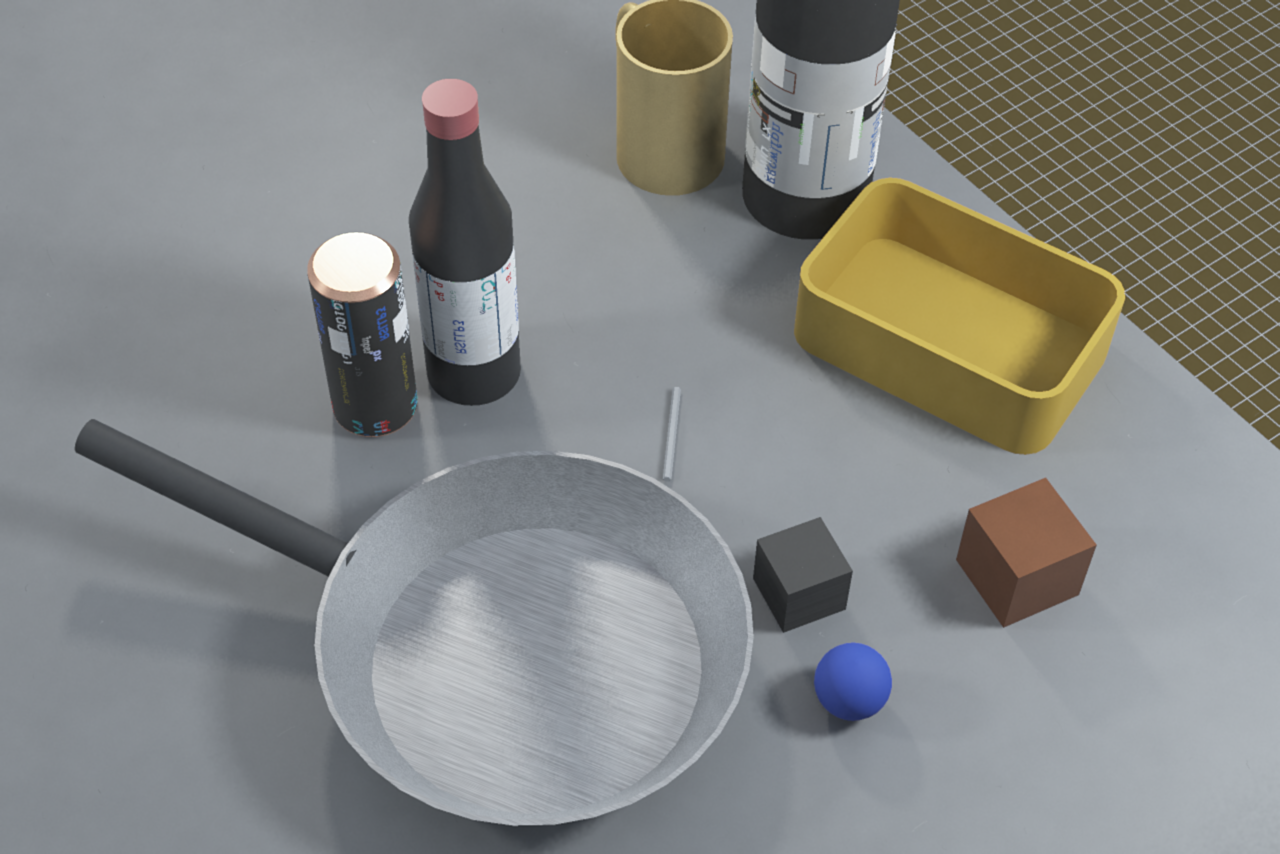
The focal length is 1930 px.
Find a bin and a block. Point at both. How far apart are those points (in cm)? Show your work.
Bin: at (960, 310), depth ~ 125.9 cm
Block: at (1025, 552), depth ~ 108.3 cm
Gap in the image plane ~ 14.7 cm
Depth gap = 125.9 - 108.3 = 17.6 cm
Straight-line distance = sqrt(gap in the image plane**2 + depth gap**2) = sqrt(14.7**2 + 17.6**2) = 22.9 cm
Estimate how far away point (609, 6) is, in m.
1.44
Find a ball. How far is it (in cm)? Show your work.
Location: (853, 681)
Edges: (814, 682), (891, 682)
Apparent size = 891 - 814 = 77 px
Physical size ~ 4.2 cm
Distance from the camera = focal length * physical size / apparent size = 1930 * 4.2 / 77 = 105.3 cm
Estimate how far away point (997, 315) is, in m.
1.26
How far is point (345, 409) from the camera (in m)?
1.17
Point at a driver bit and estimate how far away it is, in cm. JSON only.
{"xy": [671, 434], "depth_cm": 119.1}
